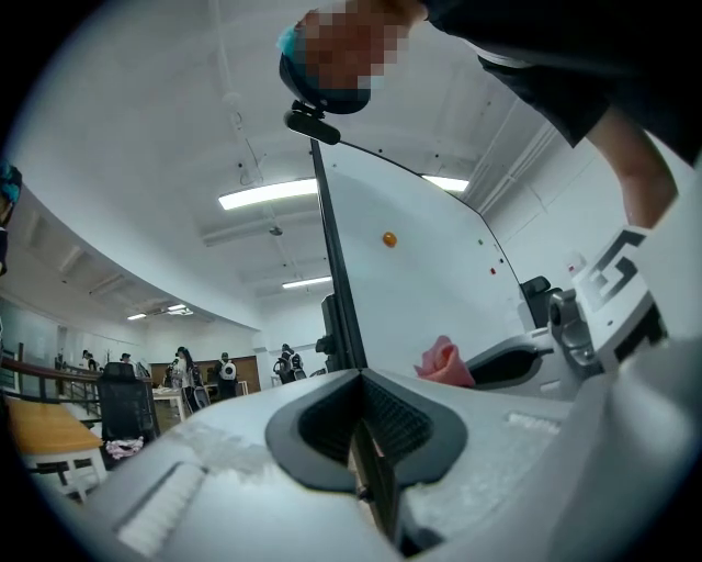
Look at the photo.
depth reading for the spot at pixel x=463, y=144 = 2.17 meters
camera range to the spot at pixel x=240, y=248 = 3.34 meters
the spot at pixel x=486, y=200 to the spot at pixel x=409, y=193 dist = 3.32 meters
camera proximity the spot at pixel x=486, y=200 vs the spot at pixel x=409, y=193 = the spot at pixel x=409, y=193
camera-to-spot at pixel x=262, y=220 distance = 2.80 meters
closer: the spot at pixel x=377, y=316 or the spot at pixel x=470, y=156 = the spot at pixel x=377, y=316
